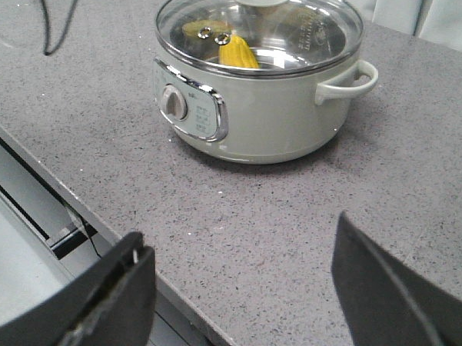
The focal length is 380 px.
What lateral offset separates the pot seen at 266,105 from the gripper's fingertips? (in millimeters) 27 right
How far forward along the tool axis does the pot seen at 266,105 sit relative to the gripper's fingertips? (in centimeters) 27.1
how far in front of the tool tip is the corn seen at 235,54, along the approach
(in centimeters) 38.4
